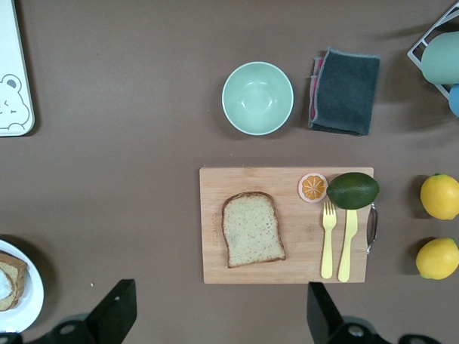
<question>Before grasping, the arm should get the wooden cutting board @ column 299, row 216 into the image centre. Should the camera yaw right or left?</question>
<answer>right</answer>
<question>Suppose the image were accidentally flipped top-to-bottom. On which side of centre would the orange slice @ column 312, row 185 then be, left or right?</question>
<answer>right</answer>
